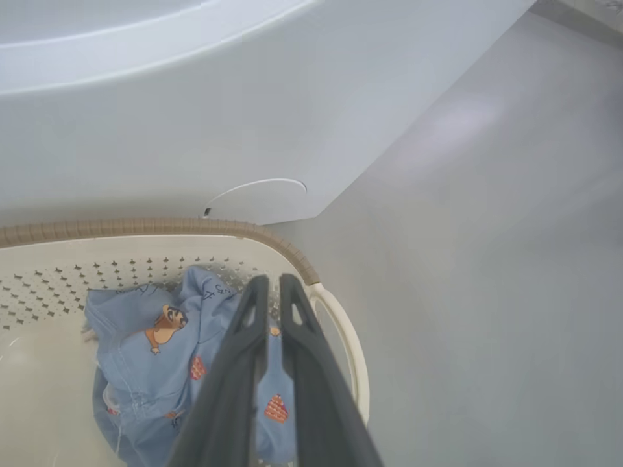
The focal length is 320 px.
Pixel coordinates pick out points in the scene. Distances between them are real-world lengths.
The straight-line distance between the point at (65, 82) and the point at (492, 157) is 31.2 inches.
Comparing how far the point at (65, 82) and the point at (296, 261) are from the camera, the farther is the point at (296, 261).
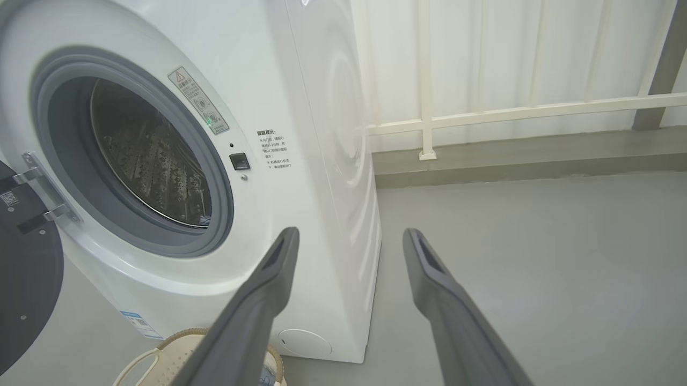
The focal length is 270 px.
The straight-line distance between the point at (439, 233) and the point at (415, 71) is 27.2 inches.
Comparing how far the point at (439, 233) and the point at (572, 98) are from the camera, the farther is the point at (572, 98).
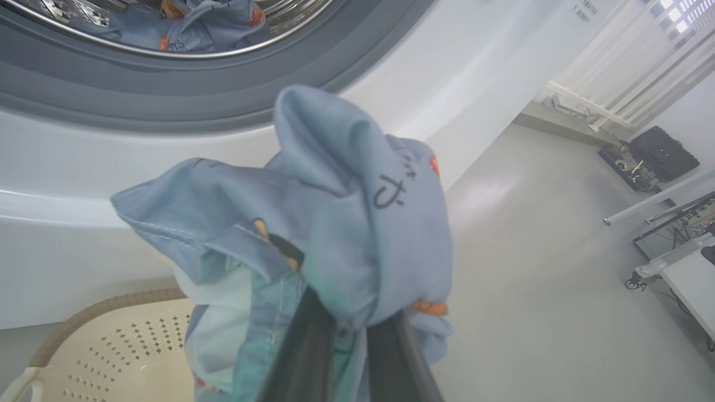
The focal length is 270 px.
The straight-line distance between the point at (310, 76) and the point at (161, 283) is 10.4 inches.
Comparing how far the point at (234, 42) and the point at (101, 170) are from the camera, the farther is the point at (234, 42).
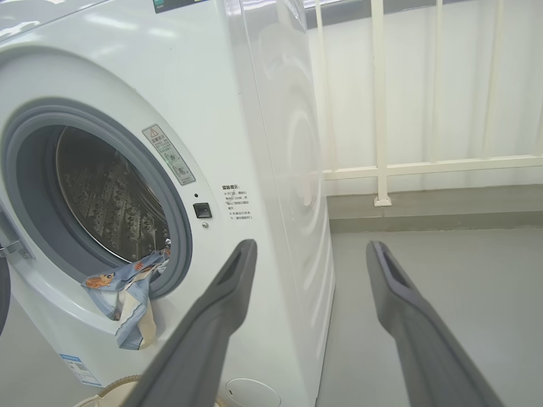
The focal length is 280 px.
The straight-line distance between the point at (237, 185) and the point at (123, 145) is 6.5 inches.
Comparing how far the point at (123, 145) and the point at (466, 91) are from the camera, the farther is the point at (466, 91).
